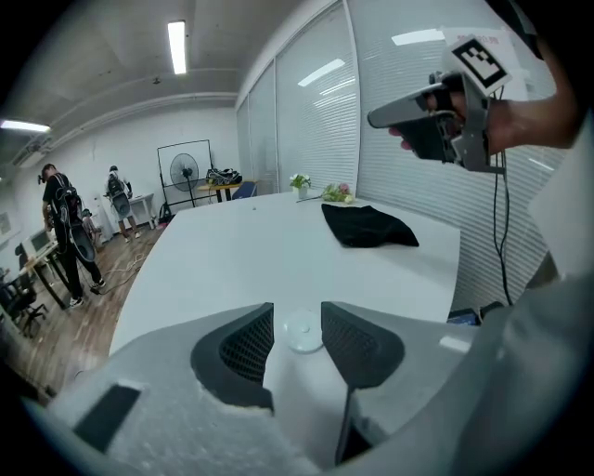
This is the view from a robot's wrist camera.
How far is the point at 186,185 from me, looking through this camera?
1) 1.644 m 2) 2.546 m 3) 1.062 m
2
How far is the point at 292,193 from me, looking through this camera?
1) 1.882 m 2) 0.956 m
2
How far is the point at 353,187 from me, looking through this camera?
1) 0.231 m 2) 0.867 m 3) 0.448 m 4) 0.119 m
2
How far is the point at 341,307 from me, looking through this camera?
1) 0.432 m 2) 0.046 m 3) 0.097 m 4) 0.204 m
3
How far is the point at 212,189 from me, looking through this camera?
1) 0.951 m 2) 1.714 m
2
How far is the point at 361,228 from me, looking through this camera?
1) 1.081 m 2) 0.391 m 3) 0.650 m
2
